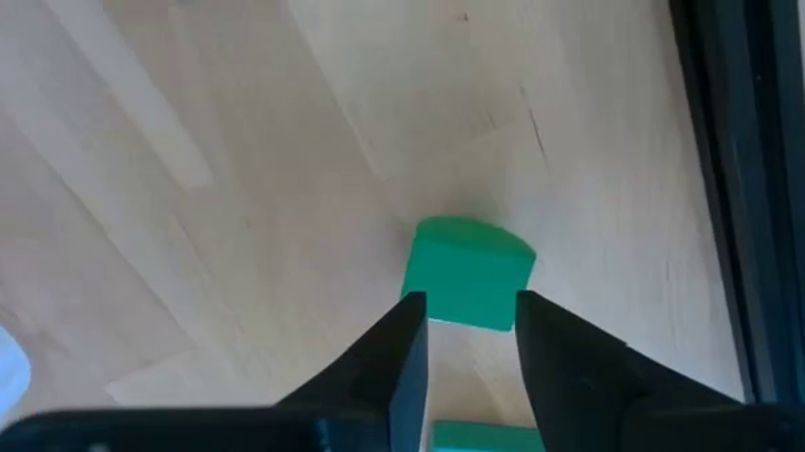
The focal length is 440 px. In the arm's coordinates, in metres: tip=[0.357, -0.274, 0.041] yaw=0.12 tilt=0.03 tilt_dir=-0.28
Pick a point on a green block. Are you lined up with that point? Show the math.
Green block: at (472, 259)
Going straight down, the gripper lands at: (458, 264)
Gap right in the image ≈ 0.004 m
Gap up in the image ≈ 0.002 m
Image right, in the arm's axes = (cos(yaw), sin(yaw)) = (cos(0.12), sin(0.12)) = (0.993, 0.120)
Image up, in the arm's axes = (-sin(yaw), cos(yaw)) = (-0.120, 0.993)
Move = gap right · image right + gap up · image up = 0.004 · (0.993, 0.120) + 0.002 · (-0.120, 0.993) = (0.004, 0.002) m
Goal = tip + move = (0.357, -0.274) + (0.004, 0.002) = (0.361, -0.272) m
Distance to move = √(0.004² + 0.002²) = 0.004 m
Lined up (within 0.02 m)? 0.004 < 0.02, so yes
